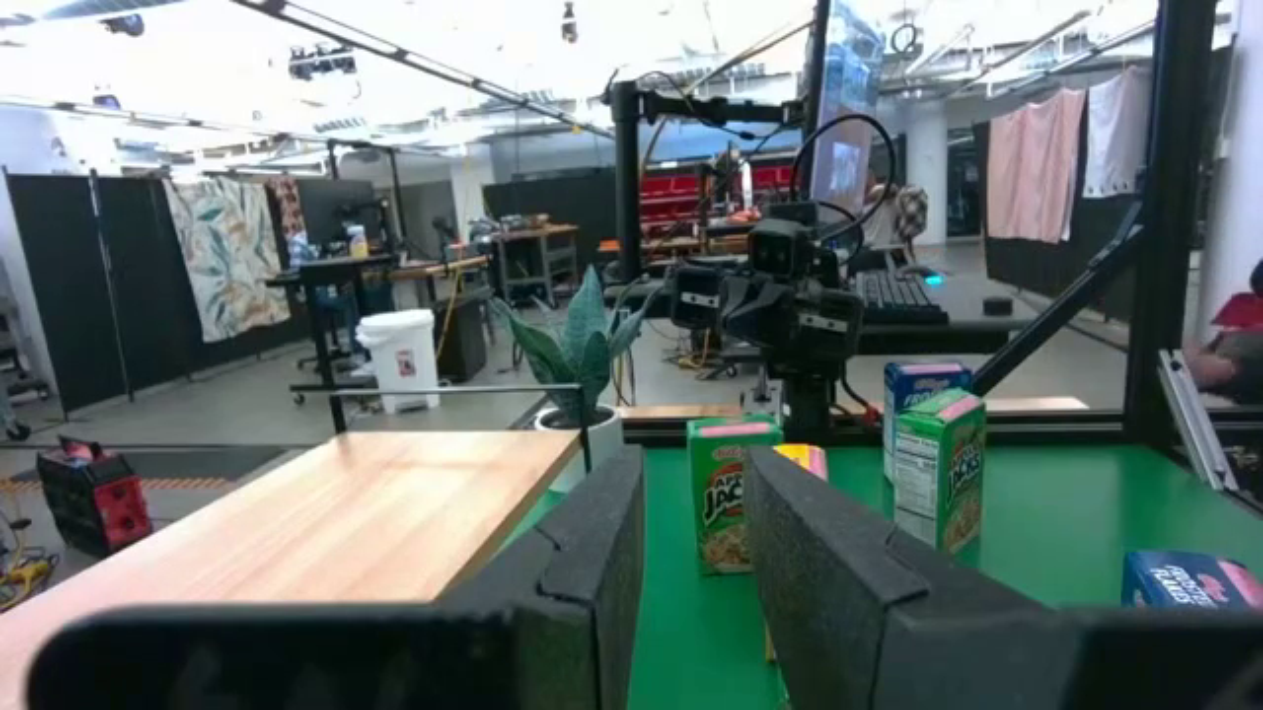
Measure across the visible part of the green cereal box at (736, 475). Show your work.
Physical size ~ 12.4 cm
Edge pixels: (732, 420), (744, 570)
Apparent size = sqrt((744 - 732)**2 + (570 - 420)**2) = 150 px
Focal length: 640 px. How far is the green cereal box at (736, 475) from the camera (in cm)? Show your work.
Depth = focal length * physical size / apparent size = 640 * 12.4 / 150 = 52.9 cm
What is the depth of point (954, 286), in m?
1.342
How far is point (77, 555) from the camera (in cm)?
263.7
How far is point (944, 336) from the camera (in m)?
1.128
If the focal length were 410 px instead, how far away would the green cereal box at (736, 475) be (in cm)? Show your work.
Depth = focal length * physical size / apparent size = 410 * 12.4 / 150 = 33.9 cm
